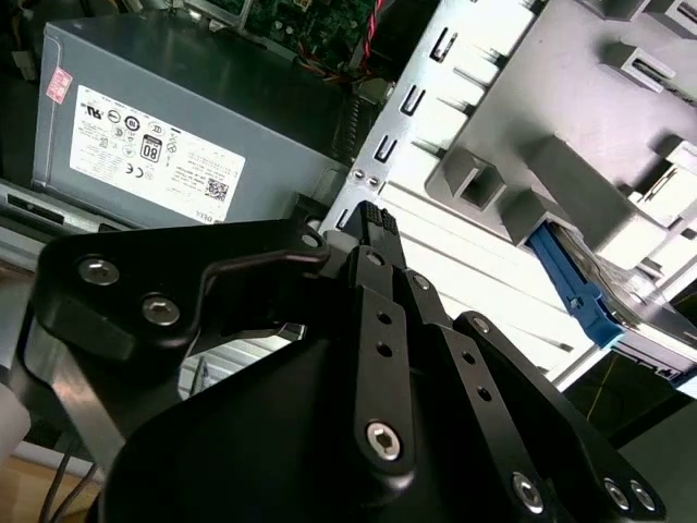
I'd like to know which is nearer the camera: the disk @ (579, 295) or the grey power-supply box @ (164, 131). Answer in a sentence.
In the comparison between the disk @ (579, 295) and the grey power-supply box @ (164, 131), the closer to the camera is the grey power-supply box.
camera to pixel (565, 138) distance pls
Roughly is fine. Tell me briefly.
The camera is separated from pixel (565, 138) by 34 centimetres.
Please tell me the depth of pixel (565, 23) as seen from the camera. Roughly is fine. Tell me briefly.
The camera sees pixel (565, 23) at a depth of 30 centimetres.
From the disk @ (579, 295), how far is the grey power-supply box @ (164, 131)? Roughly is fine. Answer in a sentence.
In the real scene, the disk @ (579, 295) and the grey power-supply box @ (164, 131) are separated by 26 centimetres, point to point.
Depth ordering question: pixel (206, 123) in front of pixel (489, 425) relative to the camera?
No
Estimate the camera's range to pixel (190, 342). Roughly is fine. Tell me briefly.
The photo places pixel (190, 342) at a depth of 7 centimetres.
